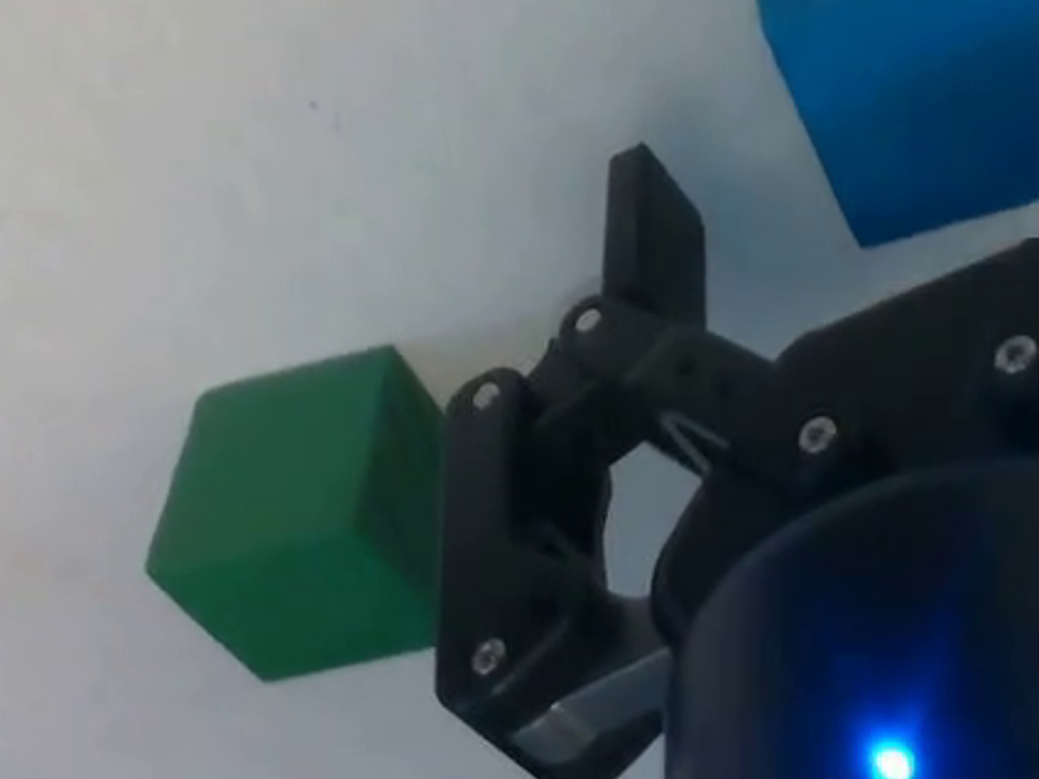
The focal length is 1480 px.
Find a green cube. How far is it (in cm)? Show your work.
Position in the image: (292, 545)
Edge pixels: (268, 375), (332, 667)
Apparent size = √((332 − 268)² + (667 − 375)²) = 299 px
Real size ≈ 6.8 cm
Distance = focal length × real size / apparent size = 1480 × 6.8 / 299 = 33.7 cm
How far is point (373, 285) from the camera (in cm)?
32.6
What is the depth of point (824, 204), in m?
0.311
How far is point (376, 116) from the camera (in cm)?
29.4
